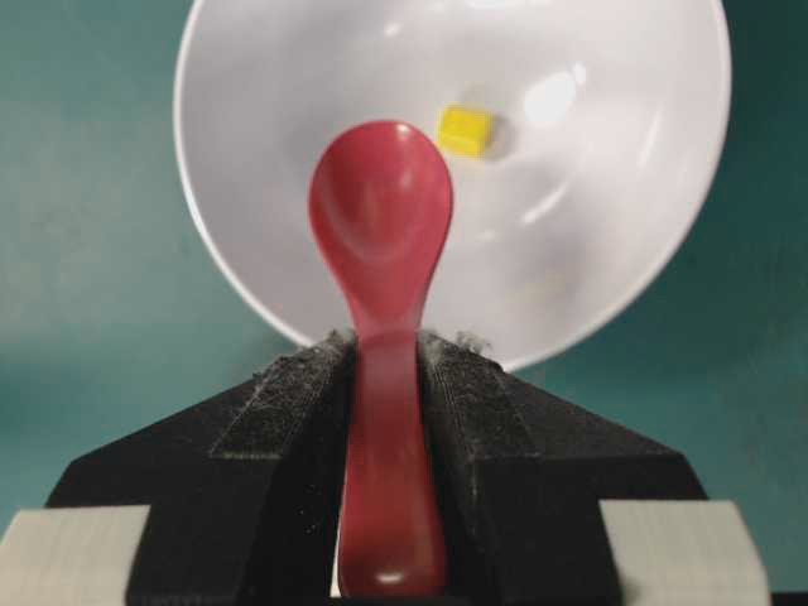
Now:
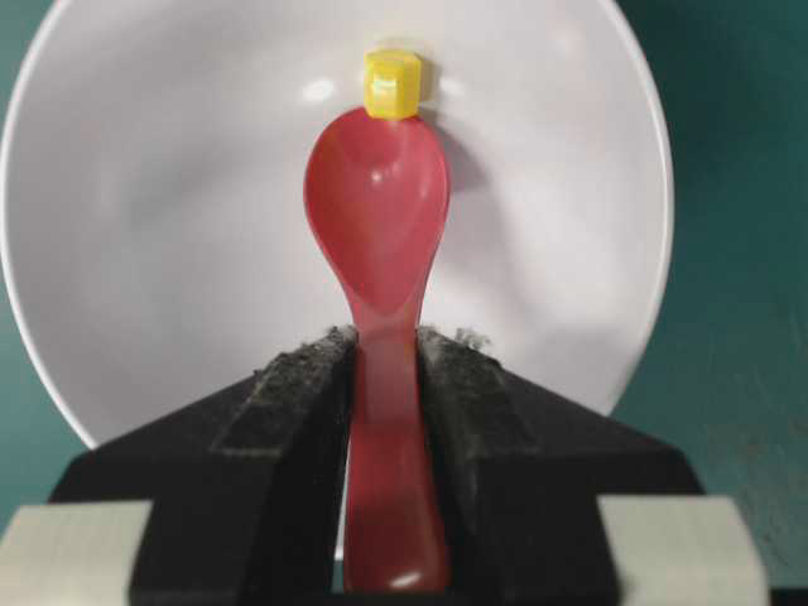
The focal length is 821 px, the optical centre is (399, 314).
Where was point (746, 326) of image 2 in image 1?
out of view
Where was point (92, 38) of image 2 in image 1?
out of view
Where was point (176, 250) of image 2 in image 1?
[328, 115]
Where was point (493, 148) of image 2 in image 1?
[610, 26]
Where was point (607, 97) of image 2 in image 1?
out of view
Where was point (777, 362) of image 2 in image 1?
out of view
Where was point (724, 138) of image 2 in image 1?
out of view
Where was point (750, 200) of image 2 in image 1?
out of view
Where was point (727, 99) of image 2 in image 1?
out of view
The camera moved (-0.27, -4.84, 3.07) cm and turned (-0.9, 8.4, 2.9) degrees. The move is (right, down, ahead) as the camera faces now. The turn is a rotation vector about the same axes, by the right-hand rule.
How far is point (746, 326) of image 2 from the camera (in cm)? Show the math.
Match in image 1: out of view, so can't triangulate
Depth by eye ~ 23.2 cm
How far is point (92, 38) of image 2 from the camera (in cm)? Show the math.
Match in image 1: out of view, so can't triangulate
Depth by eye ~ 19.3 cm
